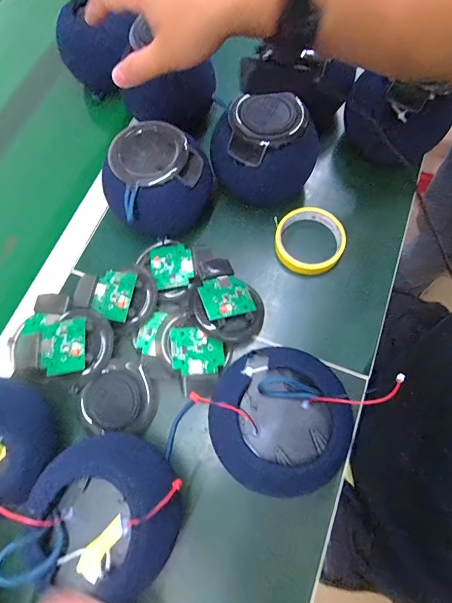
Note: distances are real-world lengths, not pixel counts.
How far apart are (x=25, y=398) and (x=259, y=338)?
10.55 inches

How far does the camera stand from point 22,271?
53.9cm

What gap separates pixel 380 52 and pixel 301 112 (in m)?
0.146

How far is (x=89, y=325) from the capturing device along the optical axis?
1.308 ft

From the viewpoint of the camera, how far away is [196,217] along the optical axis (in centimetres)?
46.8

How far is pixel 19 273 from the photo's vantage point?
0.535 meters

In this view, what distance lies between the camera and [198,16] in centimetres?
27.9

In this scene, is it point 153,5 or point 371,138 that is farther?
point 371,138

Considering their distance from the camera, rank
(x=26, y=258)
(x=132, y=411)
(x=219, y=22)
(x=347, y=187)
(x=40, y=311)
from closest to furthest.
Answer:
(x=219, y=22) < (x=132, y=411) < (x=40, y=311) < (x=347, y=187) < (x=26, y=258)

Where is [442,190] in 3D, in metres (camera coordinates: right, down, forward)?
(0.510, -0.260, 0.808)

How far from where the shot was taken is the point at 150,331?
41.4 centimetres

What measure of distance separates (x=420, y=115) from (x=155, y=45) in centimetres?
32.2

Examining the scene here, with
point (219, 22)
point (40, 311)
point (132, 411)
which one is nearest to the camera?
point (219, 22)

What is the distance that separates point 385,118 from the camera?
43.8cm

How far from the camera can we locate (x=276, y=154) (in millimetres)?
410

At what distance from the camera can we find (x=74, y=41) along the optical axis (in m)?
0.503

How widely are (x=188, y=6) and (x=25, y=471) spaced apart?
16.86 inches

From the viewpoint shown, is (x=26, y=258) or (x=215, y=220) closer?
(x=215, y=220)

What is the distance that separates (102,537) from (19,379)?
19.2 centimetres

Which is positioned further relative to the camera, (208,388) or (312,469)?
(208,388)

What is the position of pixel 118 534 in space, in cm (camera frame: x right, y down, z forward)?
(-9.2, 19.9, 29.3)

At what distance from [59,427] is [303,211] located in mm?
394

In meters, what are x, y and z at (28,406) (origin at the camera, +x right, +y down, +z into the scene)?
(-0.208, 0.110, 0.360)
